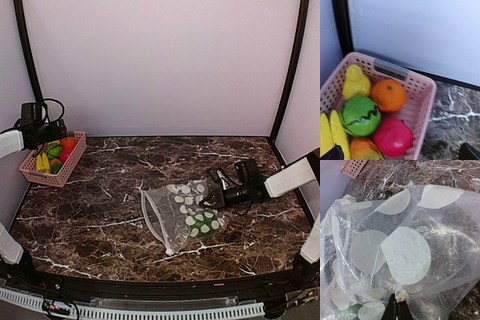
Query: What distance is the orange ball located at (388, 94) from the camera at?
Result: The camera is separated from the orange ball located at (388, 94) by 10.8 in.
Query: What's farther from the viewpoint: the green melon located at (359, 116) or the yellow pear located at (355, 82)?
Result: Seen from the camera, of the green melon located at (359, 116) and the yellow pear located at (355, 82) the further one is the yellow pear.
Query: Find the distance between the magenta ball located at (393, 136) and the camera.
Result: Looking through the camera, the magenta ball located at (393, 136) is about 8.8 in away.
Query: What's farther from the viewpoint: the spot at pixel (352, 112) or the spot at pixel (461, 52)?
Result: Depth comparison of the spot at pixel (352, 112) and the spot at pixel (461, 52): the farther is the spot at pixel (461, 52).
Query: distance from camera to the spot at pixel (404, 58)?
Result: In camera coordinates, the spot at pixel (404, 58) has a depth of 15.7 in.
